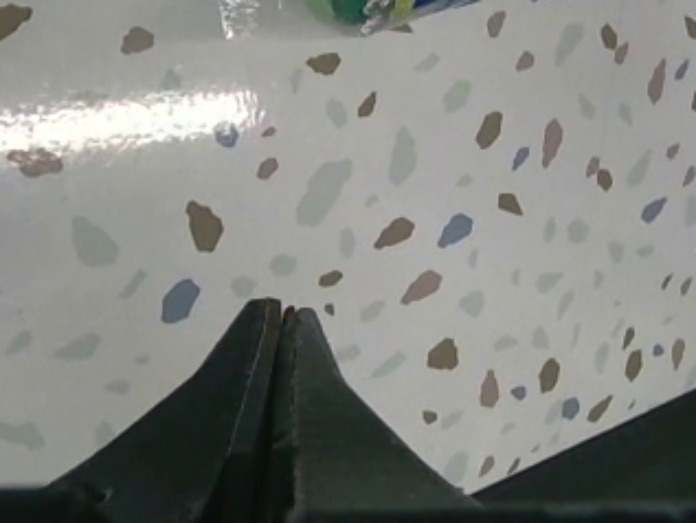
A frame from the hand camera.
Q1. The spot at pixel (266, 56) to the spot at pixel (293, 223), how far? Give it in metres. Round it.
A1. 0.06 m

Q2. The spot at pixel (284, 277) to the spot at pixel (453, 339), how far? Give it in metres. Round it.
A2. 0.10 m

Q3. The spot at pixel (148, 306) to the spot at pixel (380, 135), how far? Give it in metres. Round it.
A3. 0.10 m

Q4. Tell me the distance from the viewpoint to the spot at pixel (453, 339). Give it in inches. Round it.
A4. 15 in

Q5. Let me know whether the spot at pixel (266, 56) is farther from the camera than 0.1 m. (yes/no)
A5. yes

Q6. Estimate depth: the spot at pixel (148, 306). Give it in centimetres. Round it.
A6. 27 cm

